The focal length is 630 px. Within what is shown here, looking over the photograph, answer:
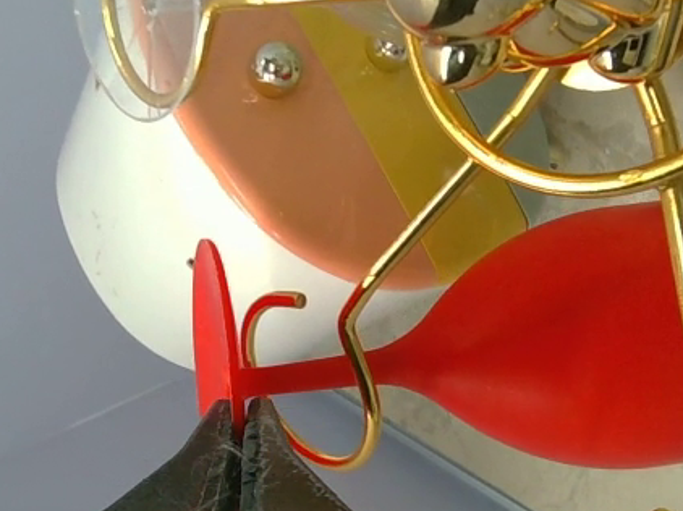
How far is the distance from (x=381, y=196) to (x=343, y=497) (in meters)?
0.389

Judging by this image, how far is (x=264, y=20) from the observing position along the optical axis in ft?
0.924

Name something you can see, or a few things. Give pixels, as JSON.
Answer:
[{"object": "red wine glass", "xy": [562, 351]}]

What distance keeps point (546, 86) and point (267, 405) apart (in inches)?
3.28

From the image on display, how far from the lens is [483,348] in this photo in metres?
0.171

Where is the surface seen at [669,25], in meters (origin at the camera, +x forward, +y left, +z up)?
(0.095, -0.045, 0.032)

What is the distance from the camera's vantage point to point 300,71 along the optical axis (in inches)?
10.73

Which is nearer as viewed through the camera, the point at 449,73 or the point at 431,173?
the point at 449,73

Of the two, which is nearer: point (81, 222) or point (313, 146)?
point (313, 146)

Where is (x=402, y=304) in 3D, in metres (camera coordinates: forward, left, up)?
(0.302, -0.028, -0.024)

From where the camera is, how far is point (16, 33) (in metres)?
0.487

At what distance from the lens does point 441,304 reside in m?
0.183

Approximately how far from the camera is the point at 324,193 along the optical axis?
0.265 metres

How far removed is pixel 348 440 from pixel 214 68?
0.466 m

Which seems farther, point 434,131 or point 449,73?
point 434,131

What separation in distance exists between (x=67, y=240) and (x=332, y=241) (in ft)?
1.324

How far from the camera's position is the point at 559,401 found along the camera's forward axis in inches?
6.56

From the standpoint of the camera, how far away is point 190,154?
0.249 metres
